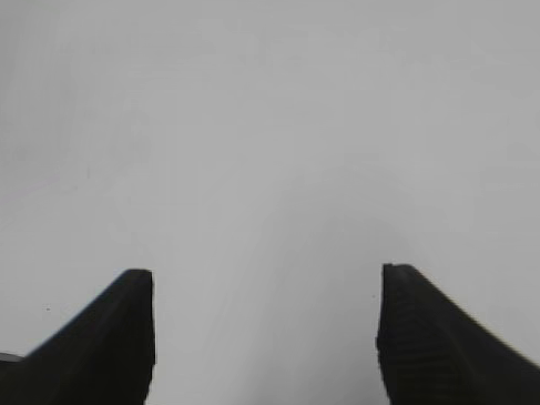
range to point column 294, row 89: 0.488 meters
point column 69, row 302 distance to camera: 0.371 meters
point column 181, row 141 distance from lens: 0.452 meters
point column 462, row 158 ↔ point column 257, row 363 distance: 0.237 meters
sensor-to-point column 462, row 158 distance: 0.446 meters
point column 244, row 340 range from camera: 0.358 meters
